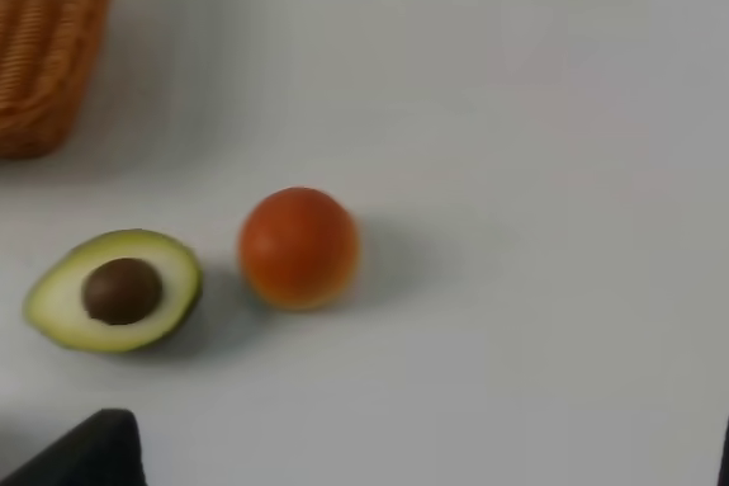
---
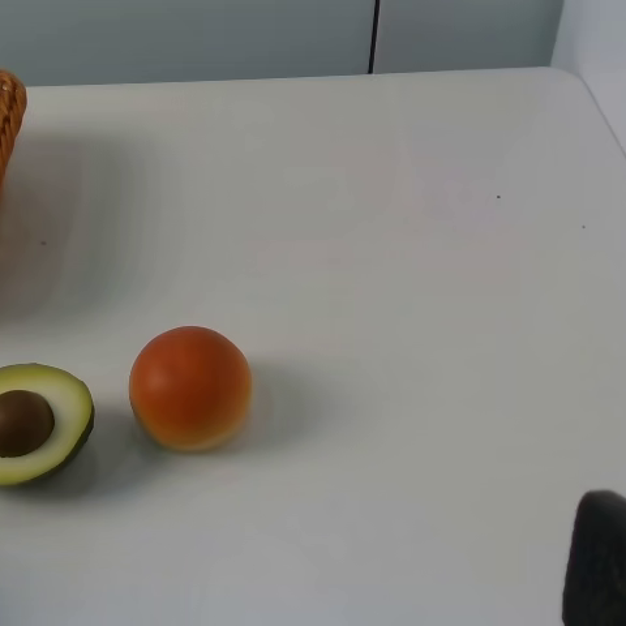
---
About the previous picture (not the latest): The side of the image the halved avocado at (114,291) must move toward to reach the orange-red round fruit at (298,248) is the right.
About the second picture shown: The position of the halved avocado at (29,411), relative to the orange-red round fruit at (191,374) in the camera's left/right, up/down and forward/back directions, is 0.080 metres left, 0.018 metres down and 0.003 metres back.
